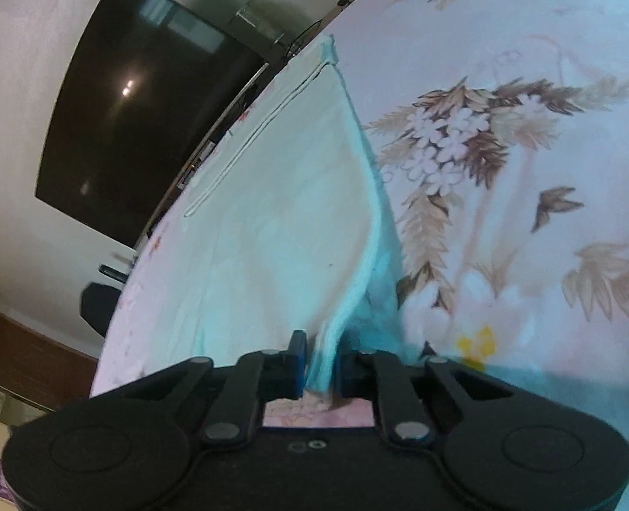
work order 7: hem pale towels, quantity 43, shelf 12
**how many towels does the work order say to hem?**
the work order says to hem 43 towels.

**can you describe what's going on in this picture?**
a black gripper is pinching the edge of a pale aqua cloth lying on a floral sheet. a big dark screen and a pale wall are in the background, and the view is tilted.

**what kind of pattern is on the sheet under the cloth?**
flowers and leaves

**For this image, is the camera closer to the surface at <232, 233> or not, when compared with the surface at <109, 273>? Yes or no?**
Yes

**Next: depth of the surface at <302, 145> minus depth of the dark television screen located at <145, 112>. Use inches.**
-28.3 inches

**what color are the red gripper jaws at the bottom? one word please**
black

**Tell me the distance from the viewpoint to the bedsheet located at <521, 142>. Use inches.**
4.5 inches

